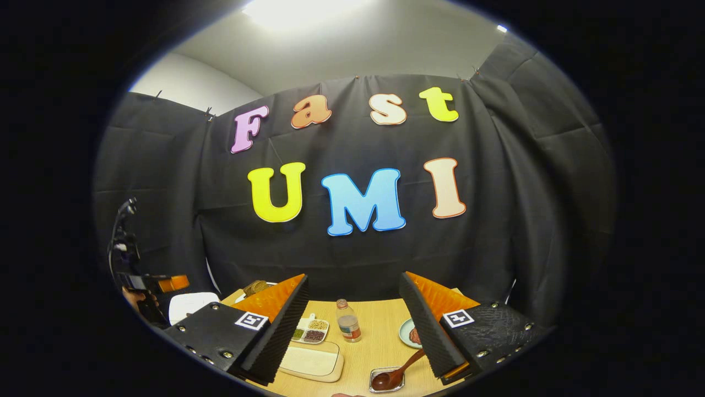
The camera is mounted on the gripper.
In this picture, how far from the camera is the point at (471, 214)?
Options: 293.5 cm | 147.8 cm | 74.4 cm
74.4 cm
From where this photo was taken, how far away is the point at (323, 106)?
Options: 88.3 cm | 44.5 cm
88.3 cm
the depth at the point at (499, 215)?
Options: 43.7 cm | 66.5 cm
66.5 cm
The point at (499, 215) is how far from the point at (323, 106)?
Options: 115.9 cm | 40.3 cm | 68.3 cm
115.9 cm
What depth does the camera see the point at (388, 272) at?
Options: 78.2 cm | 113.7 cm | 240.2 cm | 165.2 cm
78.2 cm
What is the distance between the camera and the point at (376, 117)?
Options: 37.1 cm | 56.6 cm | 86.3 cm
86.3 cm
